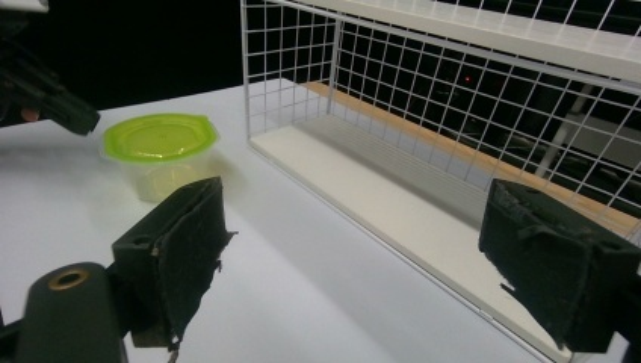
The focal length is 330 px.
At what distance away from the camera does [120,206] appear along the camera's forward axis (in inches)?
12.99

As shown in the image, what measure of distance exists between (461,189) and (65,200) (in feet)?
1.407

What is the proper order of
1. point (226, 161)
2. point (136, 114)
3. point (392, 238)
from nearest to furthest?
point (392, 238) → point (226, 161) → point (136, 114)

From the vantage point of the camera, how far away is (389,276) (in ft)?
0.951

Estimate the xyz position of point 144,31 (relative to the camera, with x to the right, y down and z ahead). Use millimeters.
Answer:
(-396, -343, 737)

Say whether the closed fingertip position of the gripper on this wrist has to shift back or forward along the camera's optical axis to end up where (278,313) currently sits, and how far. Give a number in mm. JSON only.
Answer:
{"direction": "forward", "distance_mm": 138}

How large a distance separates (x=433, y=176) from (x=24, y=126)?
0.543 m

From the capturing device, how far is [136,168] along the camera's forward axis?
36.2cm

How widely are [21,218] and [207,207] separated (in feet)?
1.092

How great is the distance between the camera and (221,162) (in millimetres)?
414

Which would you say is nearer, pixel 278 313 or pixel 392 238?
pixel 278 313

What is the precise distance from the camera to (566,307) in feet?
0.215

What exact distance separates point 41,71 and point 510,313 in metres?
0.488

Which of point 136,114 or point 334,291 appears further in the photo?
point 136,114

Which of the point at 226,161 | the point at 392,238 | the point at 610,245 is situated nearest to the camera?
the point at 610,245

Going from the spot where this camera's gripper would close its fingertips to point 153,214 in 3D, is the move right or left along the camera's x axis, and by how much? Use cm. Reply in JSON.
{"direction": "left", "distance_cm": 4.8}

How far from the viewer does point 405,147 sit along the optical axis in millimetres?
466

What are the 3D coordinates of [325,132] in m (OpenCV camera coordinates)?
(0.010, -0.073, 0.479)

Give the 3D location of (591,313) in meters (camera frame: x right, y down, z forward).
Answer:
(0.053, 0.025, 0.063)

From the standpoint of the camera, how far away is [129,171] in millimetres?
365

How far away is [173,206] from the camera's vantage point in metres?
0.080

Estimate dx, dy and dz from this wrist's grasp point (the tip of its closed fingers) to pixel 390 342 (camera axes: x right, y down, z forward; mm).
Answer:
(44, 109, 127)

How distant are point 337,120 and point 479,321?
13.56 inches

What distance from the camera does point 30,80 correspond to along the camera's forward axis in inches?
12.51

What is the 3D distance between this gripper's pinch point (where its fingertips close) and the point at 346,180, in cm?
27.1

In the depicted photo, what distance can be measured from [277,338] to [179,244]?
0.190 metres

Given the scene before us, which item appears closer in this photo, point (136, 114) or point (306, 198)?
point (306, 198)
